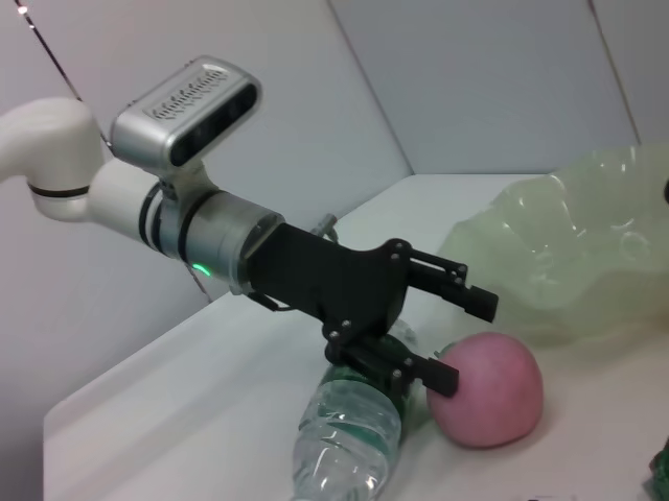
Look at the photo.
In terms of distance from the camera, by what margin does point x=366, y=32 exceed point x=292, y=344? 22.8 cm
In terms of distance from the camera, by what margin does point x=66, y=84 exceed point x=641, y=185? 30.0 cm
In terms of distance from the camera, by what margin does point x=474, y=171 exceed point x=25, y=154? 38.5 cm
What distance is point x=135, y=42 from the camera at? 81.2 cm
Say how far point x=292, y=344 is from point x=25, y=154. 28.9 cm
